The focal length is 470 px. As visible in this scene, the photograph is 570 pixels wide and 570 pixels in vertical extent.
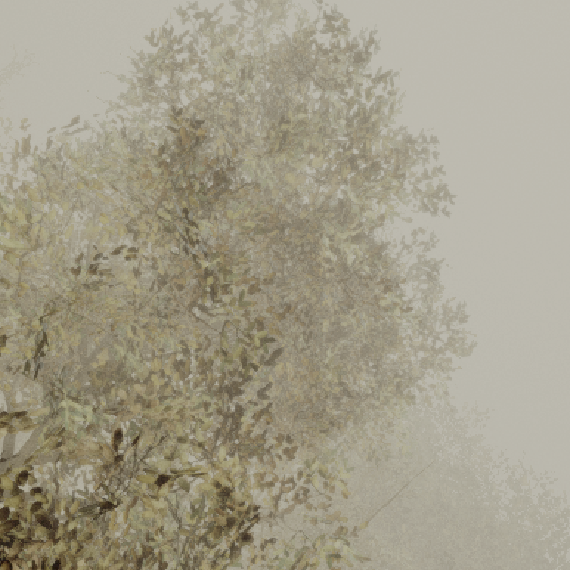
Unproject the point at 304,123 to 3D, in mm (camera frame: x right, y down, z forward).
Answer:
(227, -1824, 5418)

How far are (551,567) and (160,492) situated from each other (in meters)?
15.9

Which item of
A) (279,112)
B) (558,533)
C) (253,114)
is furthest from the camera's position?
(558,533)

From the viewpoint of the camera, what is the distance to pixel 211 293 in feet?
14.7

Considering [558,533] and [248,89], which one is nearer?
[248,89]

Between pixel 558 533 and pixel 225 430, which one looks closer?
pixel 225 430

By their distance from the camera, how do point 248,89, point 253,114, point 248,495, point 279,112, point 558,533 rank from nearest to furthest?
point 248,495 < point 248,89 < point 253,114 < point 279,112 < point 558,533

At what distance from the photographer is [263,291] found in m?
6.34

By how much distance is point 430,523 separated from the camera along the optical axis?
48.5ft

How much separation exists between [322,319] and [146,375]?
2653 mm

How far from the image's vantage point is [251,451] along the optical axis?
493 cm

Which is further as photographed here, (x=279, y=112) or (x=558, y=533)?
(x=558, y=533)

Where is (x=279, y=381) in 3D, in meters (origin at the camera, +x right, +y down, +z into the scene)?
(-0.09, 1.65, 7.98)

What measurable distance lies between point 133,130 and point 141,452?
6001 millimetres

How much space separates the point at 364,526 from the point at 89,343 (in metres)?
6.56

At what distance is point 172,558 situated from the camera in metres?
4.94

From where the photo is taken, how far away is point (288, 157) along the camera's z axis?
17.1ft

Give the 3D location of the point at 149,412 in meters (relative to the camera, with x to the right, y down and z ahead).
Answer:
(-1.23, 1.17, 4.29)

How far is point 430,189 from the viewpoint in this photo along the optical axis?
7.08m

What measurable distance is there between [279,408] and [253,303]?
155 inches

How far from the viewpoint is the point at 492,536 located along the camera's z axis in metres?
13.8

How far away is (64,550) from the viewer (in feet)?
12.7

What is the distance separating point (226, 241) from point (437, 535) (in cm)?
1406
